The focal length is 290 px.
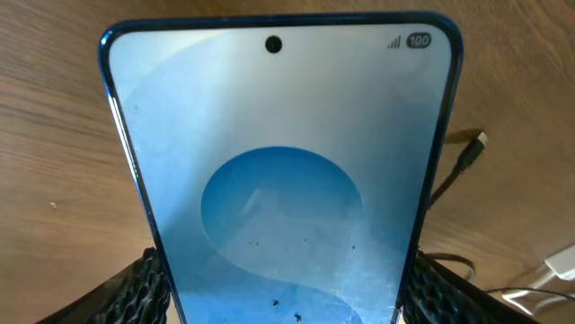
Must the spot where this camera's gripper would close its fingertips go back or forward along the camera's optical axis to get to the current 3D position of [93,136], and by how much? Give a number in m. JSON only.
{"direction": "forward", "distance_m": 0.045}

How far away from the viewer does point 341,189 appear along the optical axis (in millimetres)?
73

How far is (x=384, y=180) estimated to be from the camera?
7.2 cm

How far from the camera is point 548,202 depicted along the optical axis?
0.289 m

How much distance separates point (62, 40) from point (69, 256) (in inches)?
6.18

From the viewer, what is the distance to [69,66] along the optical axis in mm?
117

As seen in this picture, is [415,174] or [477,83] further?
[477,83]

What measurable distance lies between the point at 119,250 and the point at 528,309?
76.6 cm

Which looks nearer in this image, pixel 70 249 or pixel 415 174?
pixel 415 174

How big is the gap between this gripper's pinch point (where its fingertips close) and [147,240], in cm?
14.8

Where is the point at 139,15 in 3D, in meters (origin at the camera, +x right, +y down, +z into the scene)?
(-0.056, -0.056, 0.110)

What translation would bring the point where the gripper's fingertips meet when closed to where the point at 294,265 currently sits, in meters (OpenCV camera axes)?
(0.003, -0.004, -0.010)

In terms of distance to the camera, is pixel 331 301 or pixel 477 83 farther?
pixel 477 83

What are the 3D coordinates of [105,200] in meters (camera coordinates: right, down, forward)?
(-0.107, 0.022, 0.170)

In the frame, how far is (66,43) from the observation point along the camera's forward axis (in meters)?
0.112

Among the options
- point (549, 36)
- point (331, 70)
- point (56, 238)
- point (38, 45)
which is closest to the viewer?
point (331, 70)

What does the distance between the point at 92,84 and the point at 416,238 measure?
0.138m

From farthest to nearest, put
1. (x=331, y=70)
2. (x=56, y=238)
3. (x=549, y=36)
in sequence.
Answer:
(x=56, y=238), (x=549, y=36), (x=331, y=70)

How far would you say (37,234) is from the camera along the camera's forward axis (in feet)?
0.586

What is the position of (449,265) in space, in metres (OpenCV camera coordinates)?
(0.197, 0.125, 0.354)

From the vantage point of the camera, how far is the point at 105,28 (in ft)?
0.363

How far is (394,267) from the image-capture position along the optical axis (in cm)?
8.5

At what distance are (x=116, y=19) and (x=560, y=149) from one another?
0.309 metres

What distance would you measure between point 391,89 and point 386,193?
26 mm

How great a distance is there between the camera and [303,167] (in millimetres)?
71

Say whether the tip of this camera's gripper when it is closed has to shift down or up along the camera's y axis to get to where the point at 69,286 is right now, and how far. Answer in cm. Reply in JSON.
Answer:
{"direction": "down", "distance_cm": 6.3}

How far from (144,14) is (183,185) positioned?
3.02 inches
